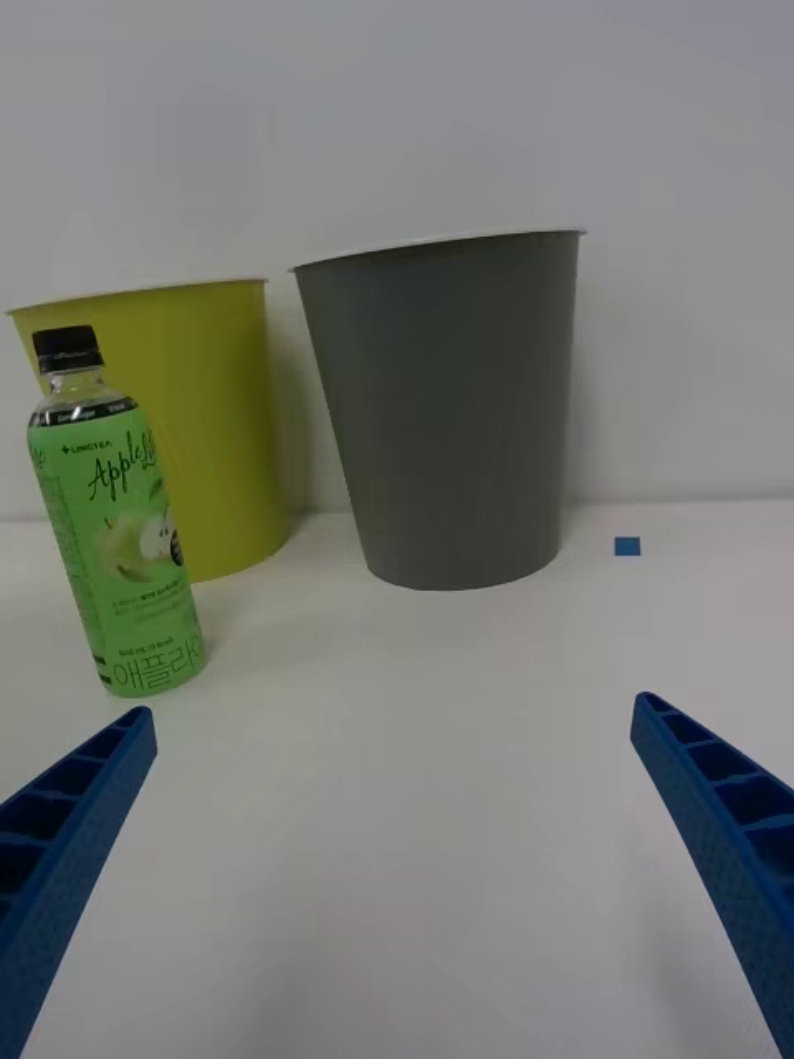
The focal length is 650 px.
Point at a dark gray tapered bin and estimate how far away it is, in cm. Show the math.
Pixel: (447, 402)
Opposite edges: (436, 241), (475, 587)
Span in pixels = sqrt((475 - 436)**2 + (587 - 241)**2) = 348 px
Actual span ~ 22.8 cm
Distance from the camera = focal length * actual span / span in pixels = 650 * 22.8 / 348 = 42.6 cm
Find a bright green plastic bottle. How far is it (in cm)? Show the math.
Pixel: (100, 480)
Opposite edges: (56, 329), (164, 689)
Span in pixels = sqrt((164 - 56)**2 + (689 - 329)**2) = 376 px
Actual span ~ 20.5 cm
Distance from the camera = focal length * actual span / span in pixels = 650 * 20.5 / 376 = 35.4 cm
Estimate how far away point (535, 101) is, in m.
0.496
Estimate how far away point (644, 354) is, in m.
0.547
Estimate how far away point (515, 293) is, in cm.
38.8
